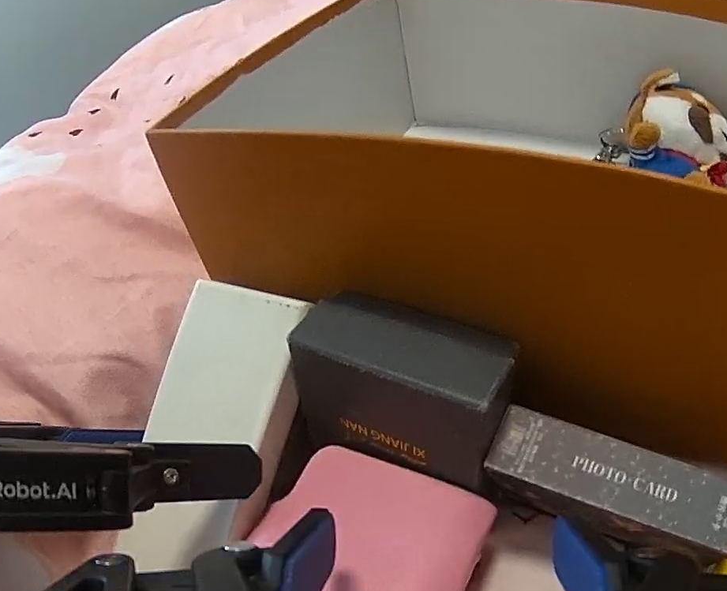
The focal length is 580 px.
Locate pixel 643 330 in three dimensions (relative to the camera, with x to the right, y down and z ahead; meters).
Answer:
(0.085, 0.009, 0.168)

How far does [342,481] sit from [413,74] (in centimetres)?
28.9

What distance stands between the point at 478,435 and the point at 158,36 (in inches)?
25.41

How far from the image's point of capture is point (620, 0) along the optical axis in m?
0.284

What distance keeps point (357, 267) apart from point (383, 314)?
0.81 inches

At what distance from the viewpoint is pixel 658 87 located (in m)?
0.277

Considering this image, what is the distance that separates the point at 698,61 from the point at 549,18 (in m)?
0.090

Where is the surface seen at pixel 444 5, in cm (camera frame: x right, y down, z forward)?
(4.4, -18.5, 34.2)

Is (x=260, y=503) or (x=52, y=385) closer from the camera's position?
(x=260, y=503)

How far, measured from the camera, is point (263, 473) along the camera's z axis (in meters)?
0.205

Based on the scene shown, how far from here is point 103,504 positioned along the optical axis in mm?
138

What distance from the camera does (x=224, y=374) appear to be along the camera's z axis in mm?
214

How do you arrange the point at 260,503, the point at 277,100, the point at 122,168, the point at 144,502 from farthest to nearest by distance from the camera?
the point at 122,168 > the point at 277,100 > the point at 260,503 > the point at 144,502

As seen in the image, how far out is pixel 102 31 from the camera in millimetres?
1317

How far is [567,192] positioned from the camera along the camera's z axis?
0.494 ft

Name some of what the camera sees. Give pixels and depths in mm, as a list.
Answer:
- flat pink soft-looking case [394,562]: 173 mm

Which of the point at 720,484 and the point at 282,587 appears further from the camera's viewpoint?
the point at 720,484

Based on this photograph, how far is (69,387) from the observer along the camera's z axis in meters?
0.257
